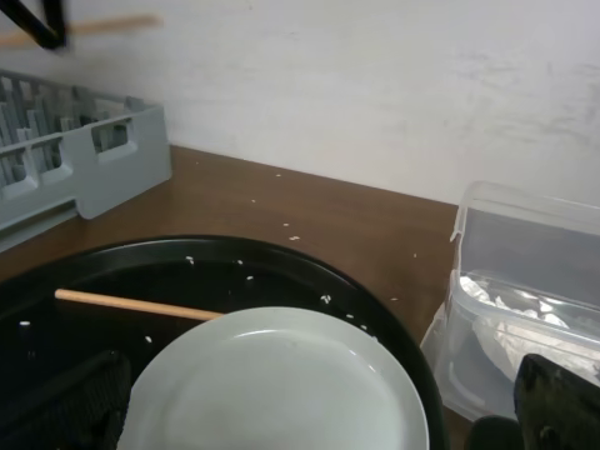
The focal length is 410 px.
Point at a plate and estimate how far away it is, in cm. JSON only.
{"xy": [275, 380], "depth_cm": 28.9}
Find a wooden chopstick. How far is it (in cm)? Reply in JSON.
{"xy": [94, 299], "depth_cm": 34.5}
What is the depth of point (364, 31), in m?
0.543
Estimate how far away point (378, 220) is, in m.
0.541
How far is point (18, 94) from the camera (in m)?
0.602
